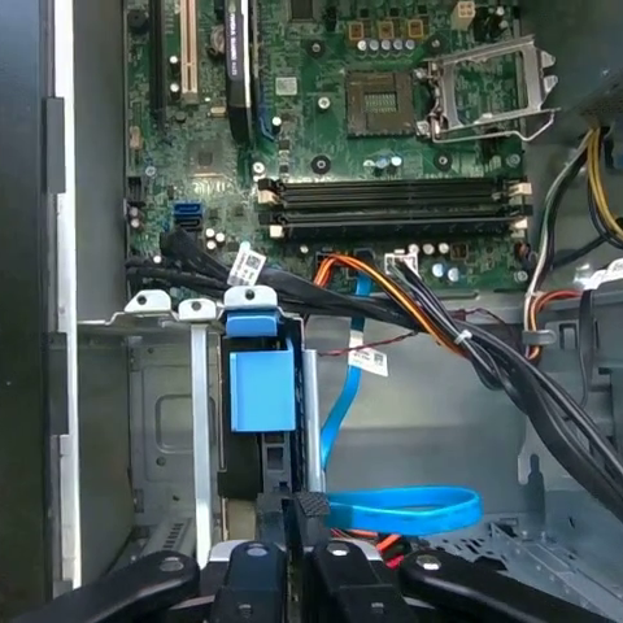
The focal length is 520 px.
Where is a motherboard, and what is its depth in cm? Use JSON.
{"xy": [279, 113], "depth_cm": 31.9}
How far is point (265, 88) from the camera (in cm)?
32.0
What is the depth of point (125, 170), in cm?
31.1
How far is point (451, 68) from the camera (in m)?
0.31
